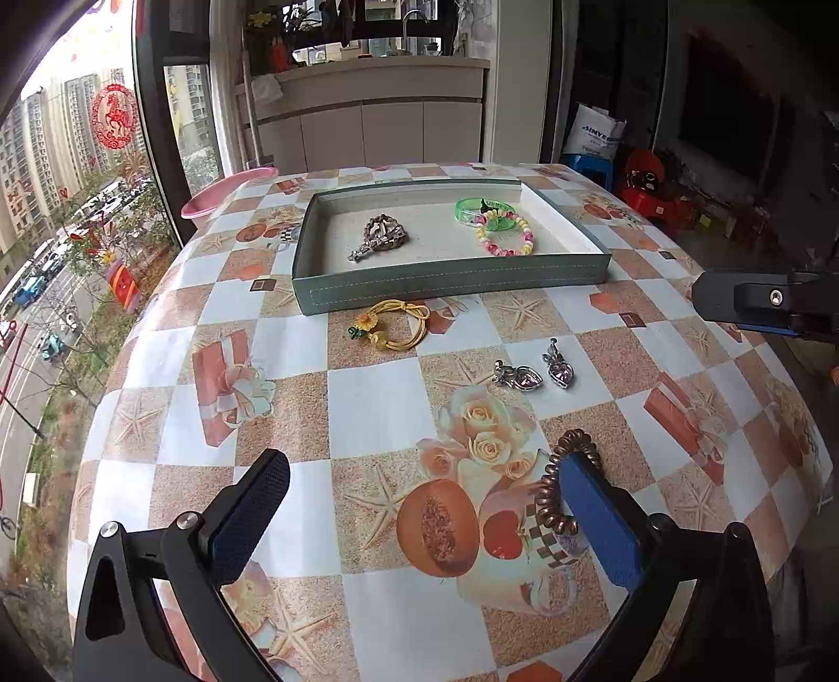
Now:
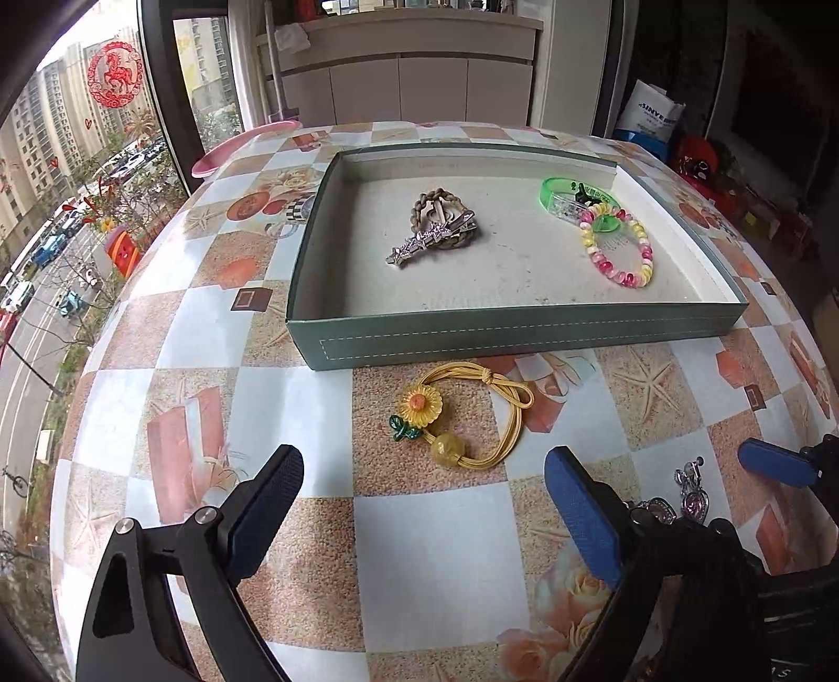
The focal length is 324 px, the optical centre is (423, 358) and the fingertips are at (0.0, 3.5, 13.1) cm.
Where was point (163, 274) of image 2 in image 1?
[194, 275]
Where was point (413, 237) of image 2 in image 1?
[364, 244]
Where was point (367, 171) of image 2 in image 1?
[334, 207]
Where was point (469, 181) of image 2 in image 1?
[405, 208]
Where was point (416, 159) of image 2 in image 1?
[369, 196]
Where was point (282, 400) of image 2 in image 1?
[286, 331]
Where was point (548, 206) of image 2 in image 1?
[459, 218]
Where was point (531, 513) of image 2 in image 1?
[433, 372]
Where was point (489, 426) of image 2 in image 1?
[406, 332]
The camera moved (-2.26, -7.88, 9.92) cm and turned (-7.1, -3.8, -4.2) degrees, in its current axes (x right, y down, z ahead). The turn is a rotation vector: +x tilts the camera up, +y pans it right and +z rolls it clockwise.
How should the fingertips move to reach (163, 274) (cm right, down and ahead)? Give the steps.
In image 1: (194, 275)
Lens distortion: too large to triangulate
Estimated depth ≈ 18.9 cm
Right of the camera ≈ -20.5 cm
Down from the camera ≈ -6.7 cm
Offset = (right, down, depth) − fingertips = (-20.5, -6.7, 18.9) − (0.0, 3.5, 13.1) = (-20.5, -10.2, 5.8) cm
If I closed now, would that point be between the fingertips? no
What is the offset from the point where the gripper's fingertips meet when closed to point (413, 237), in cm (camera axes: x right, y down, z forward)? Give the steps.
In image 1: (364, 244)
Lens distortion: too large to triangulate
Estimated depth ≈ 19.2 cm
Right of the camera ≈ -0.6 cm
Down from the camera ≈ -7.5 cm
Offset = (right, down, depth) − fingertips = (-0.6, -7.5, 19.2) − (0.0, 3.5, 13.1) = (-0.6, -11.0, 6.1) cm
If I closed now, would that point be between the fingertips? no
